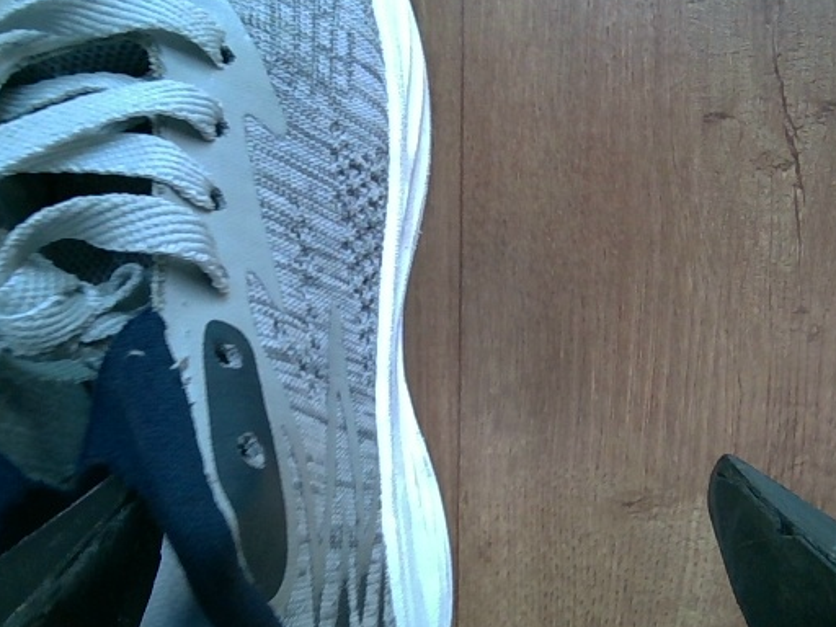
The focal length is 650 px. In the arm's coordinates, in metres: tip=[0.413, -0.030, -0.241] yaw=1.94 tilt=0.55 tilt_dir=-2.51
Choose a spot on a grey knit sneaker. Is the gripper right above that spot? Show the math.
Grey knit sneaker: pixel (196, 147)
Spot straight below the gripper: (459, 410)
Gap right in the picture ≈ -0.037 m
Gap up in the picture ≈ 0.050 m
Picture right, in the arm's axes = (cos(yaw), sin(yaw)) = (cos(1.94), sin(1.94)) = (-0.361, 0.933)
Picture up, in the arm's axes = (-sin(yaw), cos(yaw)) = (-0.933, -0.361)
Move = gap right * picture right + gap up * picture up = -0.037 * (-0.361, 0.933) + 0.050 * (-0.933, -0.361) = (-0.033, -0.053) m
Goal = tip + move = (0.413, -0.030) + (-0.033, -0.053) = (0.380, -0.083) m
Length of the move = sqrt((-0.033)^2 + (-0.053)^2) = 0.062 m
Lined up (within 0.02 m)? 0.062 >= 0.02, so no
